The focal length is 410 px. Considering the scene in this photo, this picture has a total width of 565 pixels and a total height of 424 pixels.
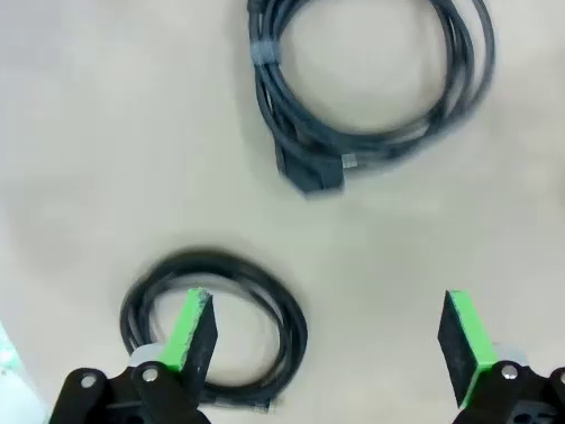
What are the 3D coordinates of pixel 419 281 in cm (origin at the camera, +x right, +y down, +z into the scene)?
(10.8, 5.6, 30.6)

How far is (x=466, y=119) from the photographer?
260mm

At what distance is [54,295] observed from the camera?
319 millimetres

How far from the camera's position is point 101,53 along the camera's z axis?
24.9cm

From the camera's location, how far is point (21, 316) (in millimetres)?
330

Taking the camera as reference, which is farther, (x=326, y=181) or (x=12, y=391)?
(x=12, y=391)

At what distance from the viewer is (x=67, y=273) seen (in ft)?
1.019

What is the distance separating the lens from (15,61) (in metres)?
0.250

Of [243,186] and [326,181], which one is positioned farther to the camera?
[243,186]

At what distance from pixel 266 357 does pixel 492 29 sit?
31.2 cm

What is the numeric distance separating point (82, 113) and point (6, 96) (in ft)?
0.251

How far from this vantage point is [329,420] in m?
0.361

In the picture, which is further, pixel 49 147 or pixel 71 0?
pixel 49 147

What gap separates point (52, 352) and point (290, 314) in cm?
24.7

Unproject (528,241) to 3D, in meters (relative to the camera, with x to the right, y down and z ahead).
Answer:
(0.203, 0.026, 0.293)

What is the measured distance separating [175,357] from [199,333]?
17 millimetres

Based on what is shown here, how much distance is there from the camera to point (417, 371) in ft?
1.114

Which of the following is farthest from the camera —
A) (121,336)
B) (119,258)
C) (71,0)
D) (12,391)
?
(12,391)

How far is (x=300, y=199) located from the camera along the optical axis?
28.4cm

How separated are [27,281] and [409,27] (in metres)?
0.374

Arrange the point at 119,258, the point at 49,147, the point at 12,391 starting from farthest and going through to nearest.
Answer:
the point at 12,391 > the point at 119,258 > the point at 49,147

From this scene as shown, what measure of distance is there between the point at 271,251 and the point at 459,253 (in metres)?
0.148

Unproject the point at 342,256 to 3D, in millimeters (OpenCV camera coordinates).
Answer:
(44, 34, 299)
